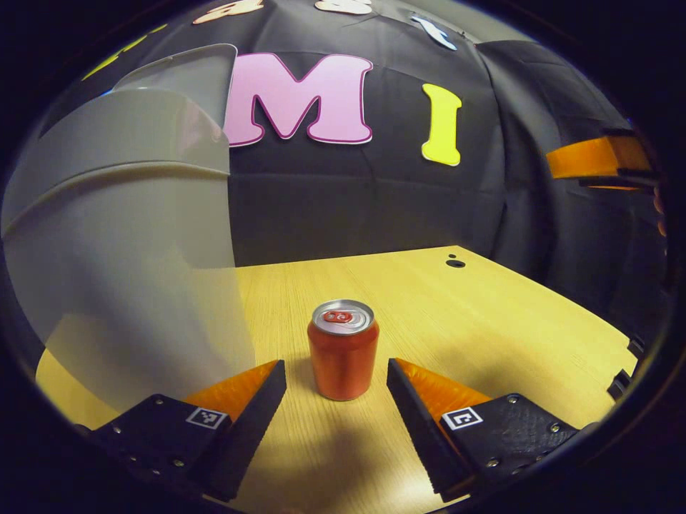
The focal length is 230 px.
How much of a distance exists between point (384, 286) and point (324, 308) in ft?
0.935

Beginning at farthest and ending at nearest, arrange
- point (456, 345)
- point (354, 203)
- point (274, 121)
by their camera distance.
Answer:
point (354, 203), point (274, 121), point (456, 345)

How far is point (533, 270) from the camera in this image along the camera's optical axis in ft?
2.395

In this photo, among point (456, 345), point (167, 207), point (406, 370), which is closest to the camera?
point (167, 207)

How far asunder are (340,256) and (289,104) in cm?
46.0

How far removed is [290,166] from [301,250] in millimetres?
239

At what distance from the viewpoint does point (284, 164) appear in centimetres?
46.1

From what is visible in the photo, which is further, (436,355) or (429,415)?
(436,355)

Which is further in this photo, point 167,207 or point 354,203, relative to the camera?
point 354,203

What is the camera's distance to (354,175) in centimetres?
52.1

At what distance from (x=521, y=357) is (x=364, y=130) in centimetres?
60.5

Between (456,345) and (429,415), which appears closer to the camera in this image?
(429,415)

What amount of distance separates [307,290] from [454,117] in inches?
26.69

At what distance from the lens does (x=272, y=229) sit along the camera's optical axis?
53.3 cm

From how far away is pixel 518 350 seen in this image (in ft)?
0.848

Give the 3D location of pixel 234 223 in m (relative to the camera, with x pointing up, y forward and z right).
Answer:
(0.094, 0.495, -0.257)

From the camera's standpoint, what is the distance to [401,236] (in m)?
0.644

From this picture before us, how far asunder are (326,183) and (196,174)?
0.415 meters

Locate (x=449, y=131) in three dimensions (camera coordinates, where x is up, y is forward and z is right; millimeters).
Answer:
(410, 513, 304)

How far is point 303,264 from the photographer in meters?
0.580

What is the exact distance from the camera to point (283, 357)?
0.274m

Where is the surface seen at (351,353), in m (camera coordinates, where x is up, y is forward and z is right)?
(-0.091, 0.175, 0.007)

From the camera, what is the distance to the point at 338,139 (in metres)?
0.463
